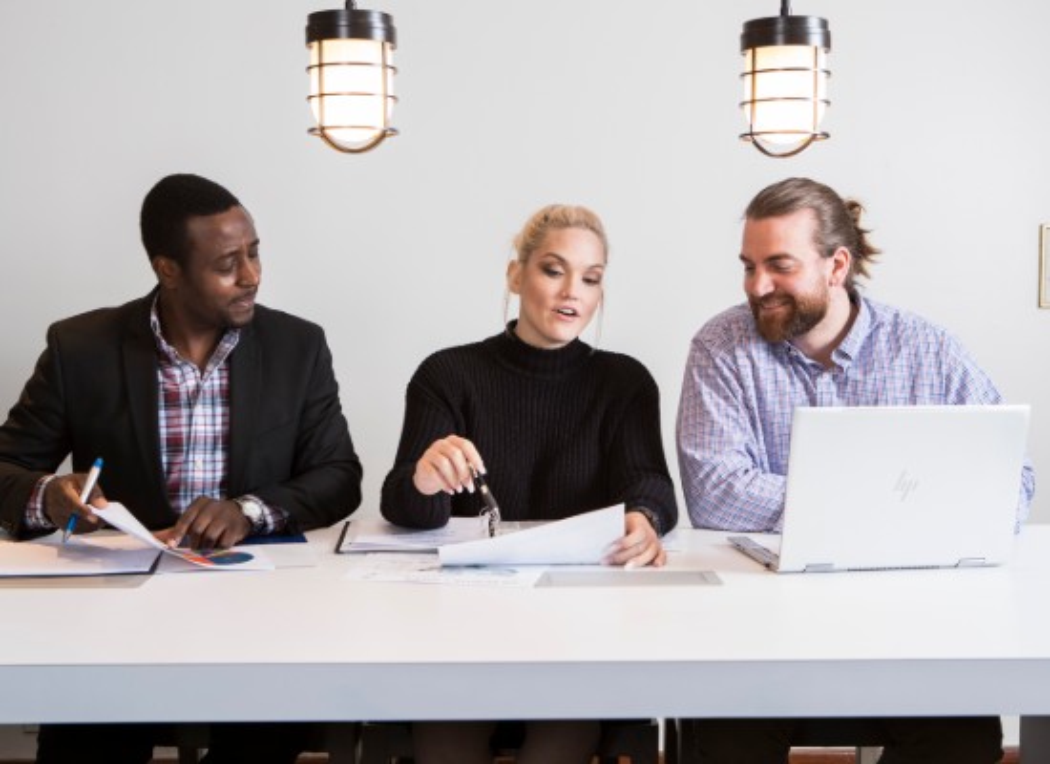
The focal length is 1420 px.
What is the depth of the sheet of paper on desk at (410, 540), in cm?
249.0
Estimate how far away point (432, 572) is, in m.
2.191
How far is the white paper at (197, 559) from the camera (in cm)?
224.4
